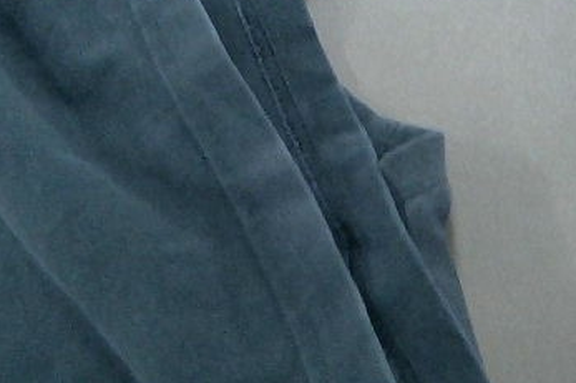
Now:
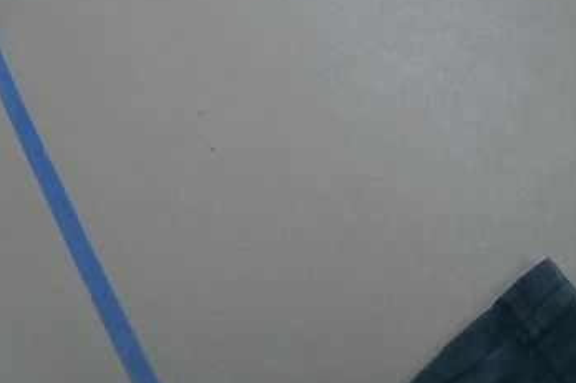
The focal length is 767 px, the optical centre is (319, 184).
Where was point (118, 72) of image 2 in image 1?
out of view
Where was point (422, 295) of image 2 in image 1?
out of view
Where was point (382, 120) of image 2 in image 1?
out of view
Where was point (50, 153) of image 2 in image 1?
out of view
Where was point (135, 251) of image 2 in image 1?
out of view
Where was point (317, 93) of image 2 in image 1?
out of view
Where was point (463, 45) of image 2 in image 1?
out of view
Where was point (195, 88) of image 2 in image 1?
out of view
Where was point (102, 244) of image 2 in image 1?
out of view
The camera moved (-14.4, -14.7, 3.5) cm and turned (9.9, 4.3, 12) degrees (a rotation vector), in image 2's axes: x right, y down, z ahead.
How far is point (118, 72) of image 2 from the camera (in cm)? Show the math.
Same point in image 1: out of view, so can't triangulate
Estimated depth ≈ 38.4 cm
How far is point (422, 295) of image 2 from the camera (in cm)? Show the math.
Same point in image 1: out of view, so can't triangulate
Estimated depth ≈ 29.4 cm
